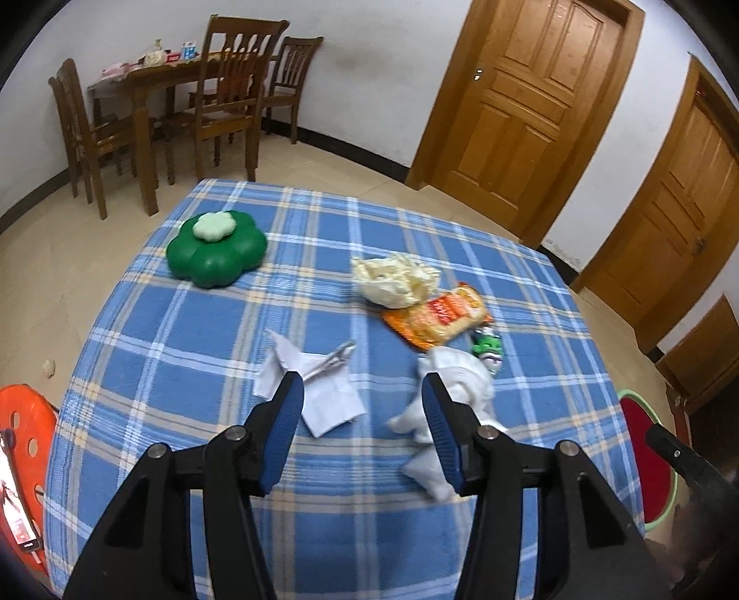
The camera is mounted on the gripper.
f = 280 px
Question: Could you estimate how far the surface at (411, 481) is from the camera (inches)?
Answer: around 6.1 inches

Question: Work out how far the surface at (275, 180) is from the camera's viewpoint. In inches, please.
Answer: around 58.1 inches

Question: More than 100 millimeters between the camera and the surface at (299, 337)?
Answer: yep

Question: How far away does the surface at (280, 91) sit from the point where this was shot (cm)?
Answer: around 171.1 centimeters

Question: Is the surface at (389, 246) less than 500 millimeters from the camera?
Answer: yep

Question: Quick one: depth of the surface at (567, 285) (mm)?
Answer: around 1570 millimeters

